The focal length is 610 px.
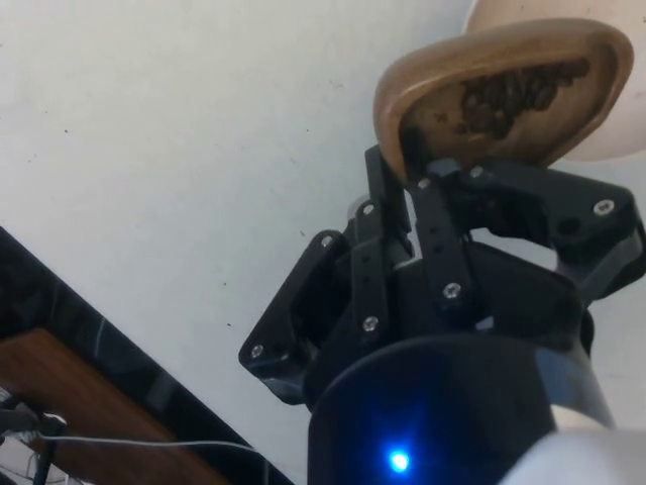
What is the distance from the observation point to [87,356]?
0.846 meters

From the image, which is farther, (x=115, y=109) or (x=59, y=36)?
(x=115, y=109)

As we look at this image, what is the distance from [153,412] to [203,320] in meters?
0.353

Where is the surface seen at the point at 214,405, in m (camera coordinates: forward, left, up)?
(0.742, 0.133, -0.184)

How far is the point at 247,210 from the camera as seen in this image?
492 mm

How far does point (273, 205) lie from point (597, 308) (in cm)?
25.5

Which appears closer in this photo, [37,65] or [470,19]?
[470,19]

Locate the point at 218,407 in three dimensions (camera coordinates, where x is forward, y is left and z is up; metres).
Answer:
(0.743, 0.129, -0.187)

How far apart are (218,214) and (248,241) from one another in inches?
1.37

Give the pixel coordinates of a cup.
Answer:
[505,13]

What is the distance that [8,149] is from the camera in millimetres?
524

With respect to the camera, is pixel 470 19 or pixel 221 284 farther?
pixel 221 284

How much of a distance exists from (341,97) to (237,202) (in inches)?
5.39

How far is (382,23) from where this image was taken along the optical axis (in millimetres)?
355

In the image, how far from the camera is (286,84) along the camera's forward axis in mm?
401

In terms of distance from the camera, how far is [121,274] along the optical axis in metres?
0.605

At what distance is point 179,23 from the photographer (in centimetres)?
39.4

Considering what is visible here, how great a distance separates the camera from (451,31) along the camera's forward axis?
34.7 cm
